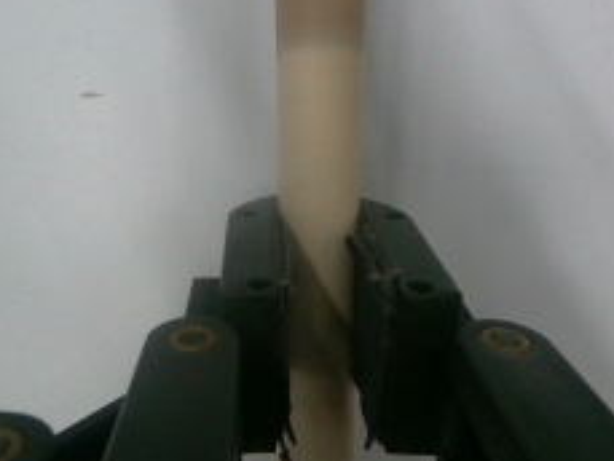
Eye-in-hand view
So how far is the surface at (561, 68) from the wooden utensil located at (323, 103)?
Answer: 8.0 centimeters
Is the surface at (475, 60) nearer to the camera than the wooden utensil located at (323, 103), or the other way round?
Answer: the wooden utensil located at (323, 103)
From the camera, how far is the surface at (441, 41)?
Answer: 13.8 centimeters
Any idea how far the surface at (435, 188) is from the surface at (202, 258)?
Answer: 5.4 centimeters
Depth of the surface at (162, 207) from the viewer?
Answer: 12.4 centimeters
